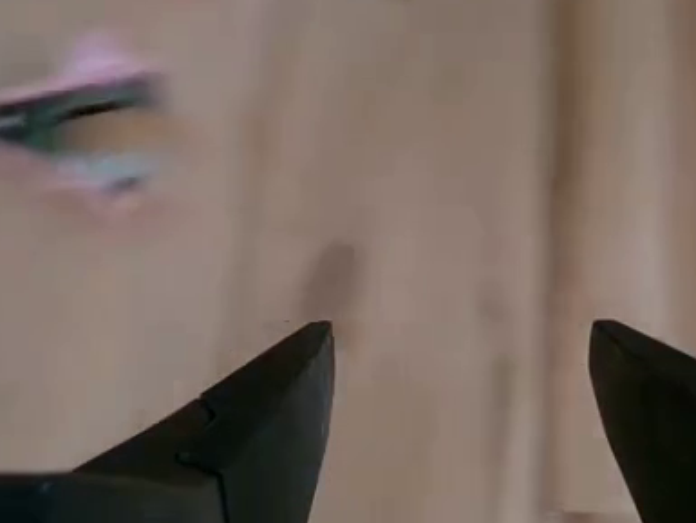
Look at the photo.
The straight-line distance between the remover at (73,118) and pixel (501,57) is fourteen centimetres.
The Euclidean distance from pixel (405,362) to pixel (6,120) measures fourteen centimetres.
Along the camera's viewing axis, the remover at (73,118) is nineteen centimetres out.
